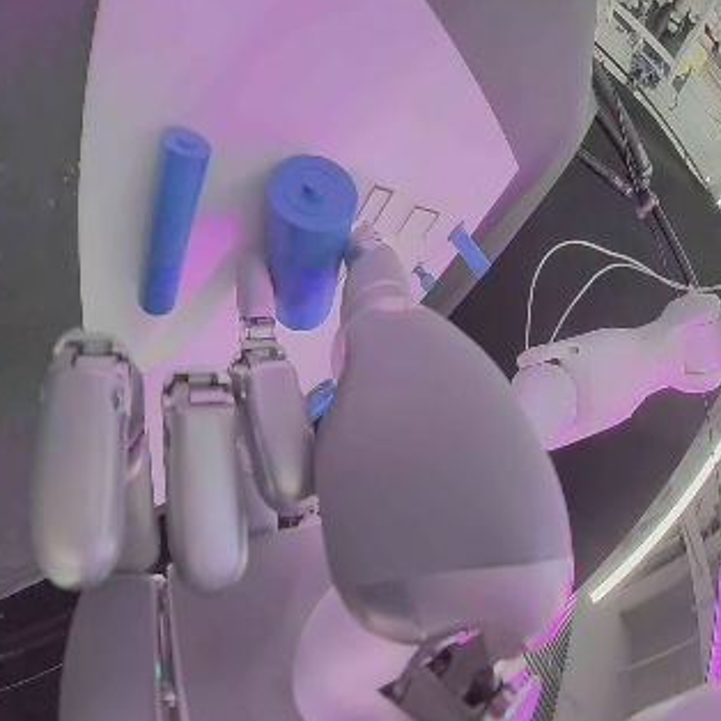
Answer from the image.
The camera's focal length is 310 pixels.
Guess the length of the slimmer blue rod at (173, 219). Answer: 4.8 centimeters
